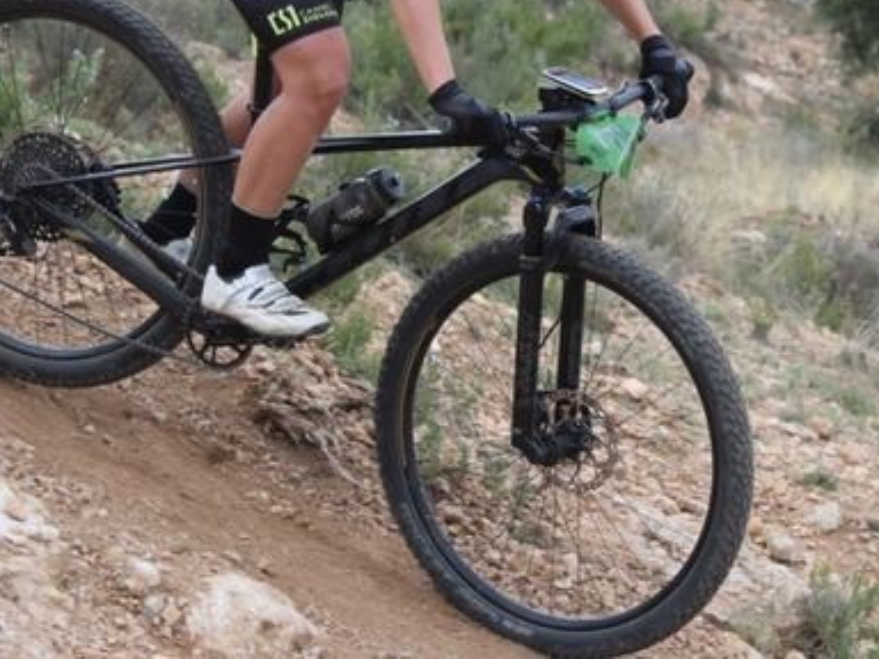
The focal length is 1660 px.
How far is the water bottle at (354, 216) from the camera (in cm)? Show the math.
Edge pixels: (309, 236), (399, 175)
Real size ≈ 25.8 cm
Apparent size = √((399 - 309)² + (236 - 175)²) = 109 px
Depth = focal length × real size / apparent size = 1660 × 25.8 / 109 = 392.9 cm
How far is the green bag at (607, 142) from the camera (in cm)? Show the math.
Edge pixels: (573, 133), (642, 133)
Real size ≈ 15.0 cm
Apparent size = 642 - 573 = 69 px
Depth = focal length × real size / apparent size = 1660 × 15.0 / 69 = 360.9 cm
